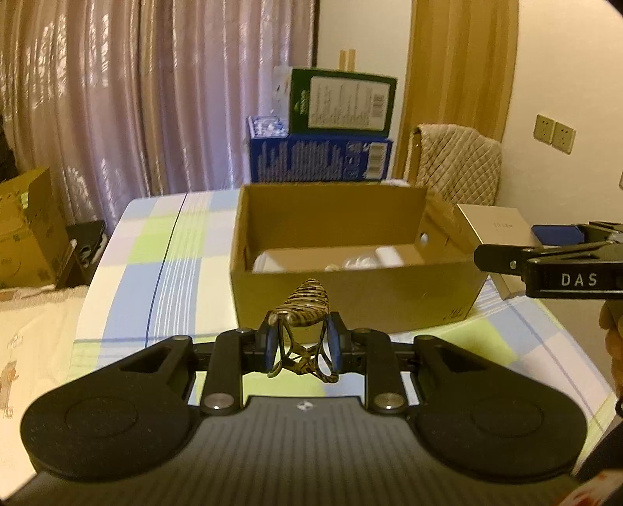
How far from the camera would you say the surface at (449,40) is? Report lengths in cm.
Maybe 61.8 cm.
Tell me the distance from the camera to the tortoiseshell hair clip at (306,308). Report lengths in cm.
It's about 13.8 cm away.
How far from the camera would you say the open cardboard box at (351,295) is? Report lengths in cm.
Approximately 31.8 cm.
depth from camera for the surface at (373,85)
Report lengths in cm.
The depth is 46.6 cm.
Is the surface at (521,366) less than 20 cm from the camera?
No.
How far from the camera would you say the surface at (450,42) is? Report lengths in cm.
Its depth is about 62.2 cm.
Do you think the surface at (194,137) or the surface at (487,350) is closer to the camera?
The surface at (487,350) is closer to the camera.
